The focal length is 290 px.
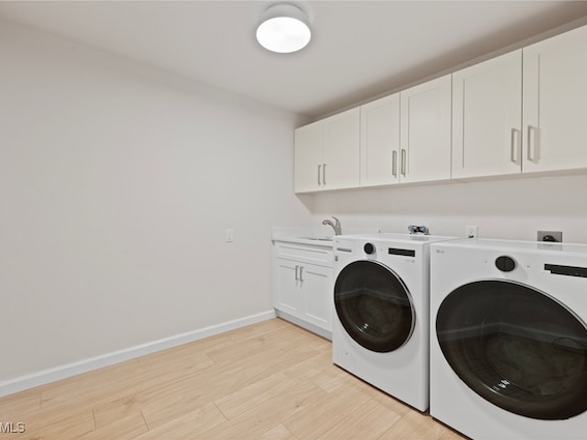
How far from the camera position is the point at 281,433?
1.47 metres

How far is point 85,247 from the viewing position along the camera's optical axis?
6.53 feet

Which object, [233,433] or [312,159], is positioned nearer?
[233,433]

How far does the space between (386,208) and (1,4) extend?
2972 millimetres

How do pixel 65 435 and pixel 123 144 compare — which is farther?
pixel 123 144

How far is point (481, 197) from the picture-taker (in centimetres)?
216

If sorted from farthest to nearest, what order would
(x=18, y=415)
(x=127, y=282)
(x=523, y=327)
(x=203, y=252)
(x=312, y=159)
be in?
(x=312, y=159)
(x=203, y=252)
(x=127, y=282)
(x=18, y=415)
(x=523, y=327)

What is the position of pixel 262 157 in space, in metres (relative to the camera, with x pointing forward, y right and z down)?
(2.96, -0.32, -0.63)

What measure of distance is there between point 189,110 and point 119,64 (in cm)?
57

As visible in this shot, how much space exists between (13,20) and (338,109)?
2.60m

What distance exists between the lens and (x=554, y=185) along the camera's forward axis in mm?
1868

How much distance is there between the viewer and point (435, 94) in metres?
2.10

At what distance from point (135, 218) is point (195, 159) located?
70cm

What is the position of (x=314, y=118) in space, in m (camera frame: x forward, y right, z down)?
(3.42, 0.24, -1.19)

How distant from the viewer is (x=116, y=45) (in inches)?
78.1

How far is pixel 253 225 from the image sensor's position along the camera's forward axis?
2.90 m

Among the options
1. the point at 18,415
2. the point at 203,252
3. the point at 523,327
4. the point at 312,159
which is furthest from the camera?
the point at 312,159

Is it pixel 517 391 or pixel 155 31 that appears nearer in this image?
pixel 517 391

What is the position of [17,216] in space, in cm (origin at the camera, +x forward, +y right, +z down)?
(174, -171, -2)

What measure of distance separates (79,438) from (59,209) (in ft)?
4.39

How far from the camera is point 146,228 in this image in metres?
2.25

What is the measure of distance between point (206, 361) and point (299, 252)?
119 cm

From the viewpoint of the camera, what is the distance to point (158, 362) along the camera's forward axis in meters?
2.13
